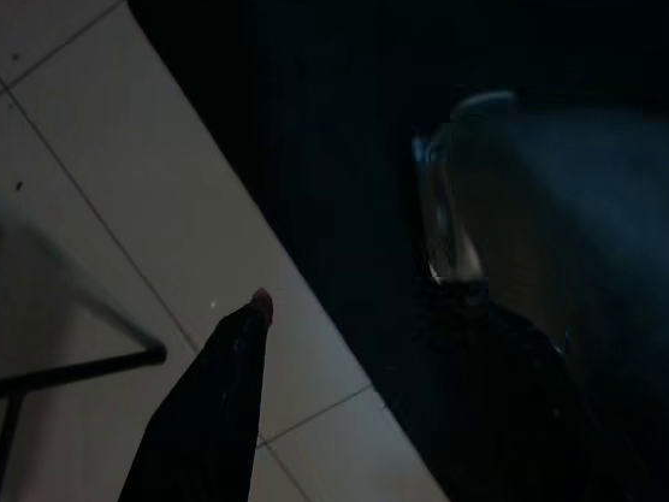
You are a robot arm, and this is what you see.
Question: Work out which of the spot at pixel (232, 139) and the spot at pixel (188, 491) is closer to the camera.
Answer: The spot at pixel (188, 491)

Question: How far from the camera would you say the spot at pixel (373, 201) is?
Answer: 21.4 inches

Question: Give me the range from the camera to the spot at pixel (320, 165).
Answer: 21.7 inches

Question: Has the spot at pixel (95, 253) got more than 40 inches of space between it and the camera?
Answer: No

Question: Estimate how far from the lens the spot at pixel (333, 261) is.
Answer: 22.4 inches

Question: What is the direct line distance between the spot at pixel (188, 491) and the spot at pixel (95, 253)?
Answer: 25.4 inches

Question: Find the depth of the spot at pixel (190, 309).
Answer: 24.9 inches

